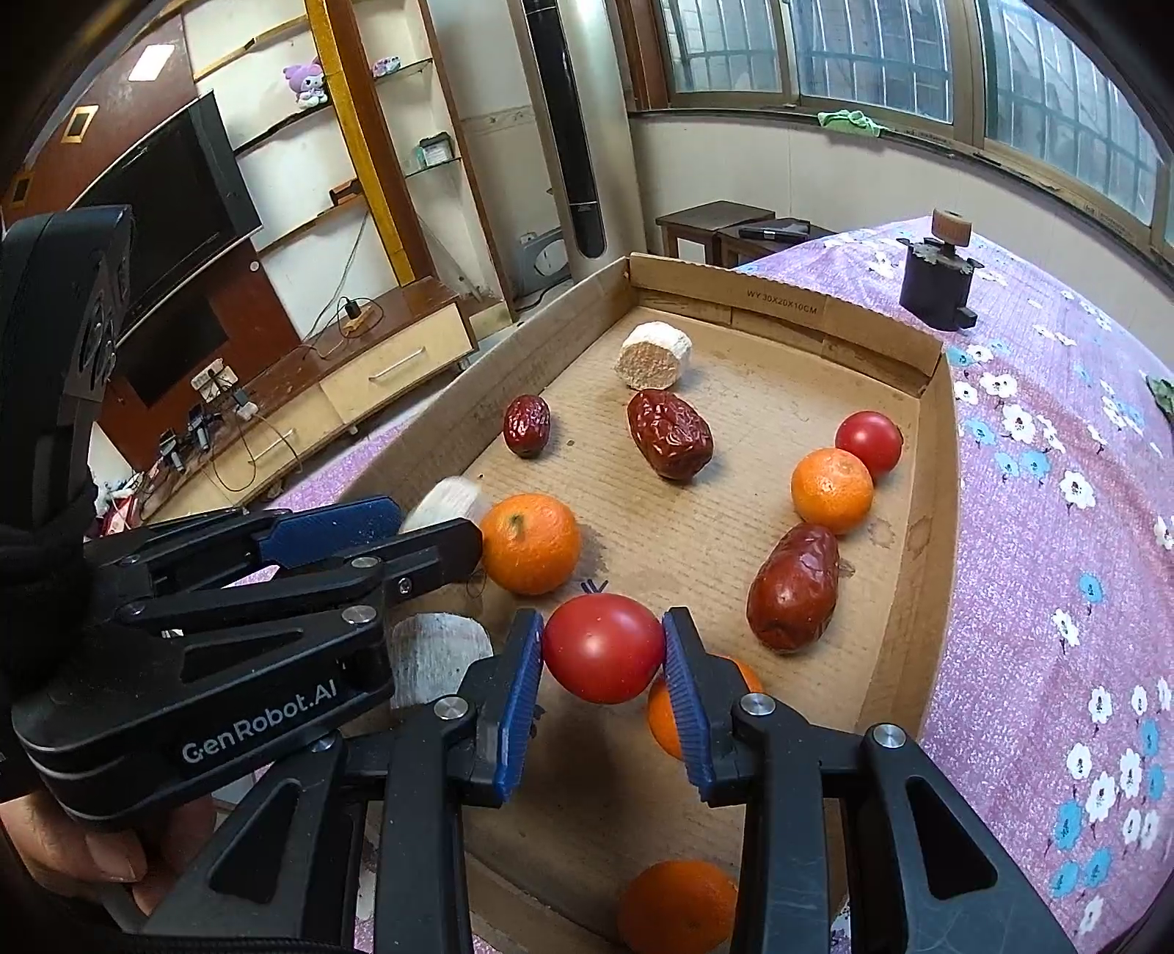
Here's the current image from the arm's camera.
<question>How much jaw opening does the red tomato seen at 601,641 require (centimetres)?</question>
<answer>2.9</answer>
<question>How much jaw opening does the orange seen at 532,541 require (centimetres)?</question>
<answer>3.2</answer>
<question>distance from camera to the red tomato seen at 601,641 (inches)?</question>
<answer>4.1</answer>
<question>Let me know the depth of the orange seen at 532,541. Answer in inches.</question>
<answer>5.6</answer>
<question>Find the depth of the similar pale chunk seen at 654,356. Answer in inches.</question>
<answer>8.1</answer>
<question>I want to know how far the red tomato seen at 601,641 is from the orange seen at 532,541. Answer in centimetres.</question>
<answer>4.8</answer>
